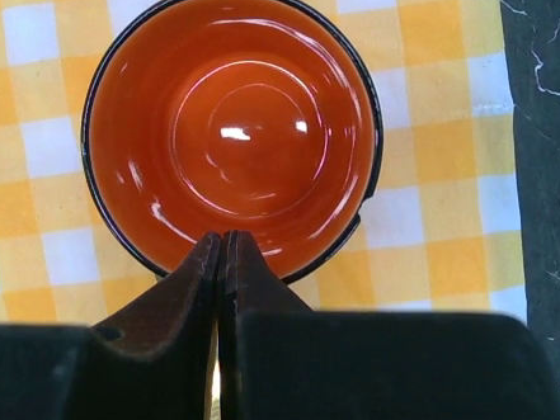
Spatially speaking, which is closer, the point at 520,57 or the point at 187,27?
the point at 187,27

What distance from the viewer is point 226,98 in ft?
0.576

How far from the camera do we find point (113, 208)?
0.150m

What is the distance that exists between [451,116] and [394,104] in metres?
0.025

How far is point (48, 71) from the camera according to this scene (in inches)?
8.67

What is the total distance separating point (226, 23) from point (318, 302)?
0.136m

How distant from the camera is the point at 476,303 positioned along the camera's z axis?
235 mm

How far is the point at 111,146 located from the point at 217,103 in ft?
0.139

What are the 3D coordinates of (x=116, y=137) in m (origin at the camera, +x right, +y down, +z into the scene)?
(-0.052, -0.023, 0.155)

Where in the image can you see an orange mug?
(230, 128)

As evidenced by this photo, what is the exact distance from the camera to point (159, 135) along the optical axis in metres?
0.172

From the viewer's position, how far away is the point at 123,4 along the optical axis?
0.215m

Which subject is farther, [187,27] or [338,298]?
[338,298]

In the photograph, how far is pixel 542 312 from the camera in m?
0.237

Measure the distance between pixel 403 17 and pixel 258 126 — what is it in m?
0.090

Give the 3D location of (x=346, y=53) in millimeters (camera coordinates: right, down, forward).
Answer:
(19, -44, 141)

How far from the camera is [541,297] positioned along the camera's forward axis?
23.5cm

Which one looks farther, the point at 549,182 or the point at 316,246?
the point at 549,182
